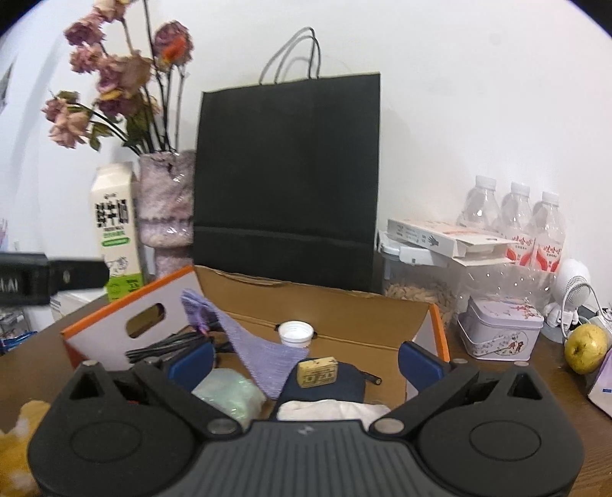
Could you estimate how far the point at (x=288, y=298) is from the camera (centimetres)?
About 35.3cm.
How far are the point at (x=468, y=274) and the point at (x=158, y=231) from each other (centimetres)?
About 44.4cm.
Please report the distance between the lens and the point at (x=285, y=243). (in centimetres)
About 34.8cm.
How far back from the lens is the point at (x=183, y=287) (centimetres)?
About 36.1cm.
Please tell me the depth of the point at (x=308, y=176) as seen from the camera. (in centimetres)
About 31.6cm.
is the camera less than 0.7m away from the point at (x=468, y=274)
Yes.
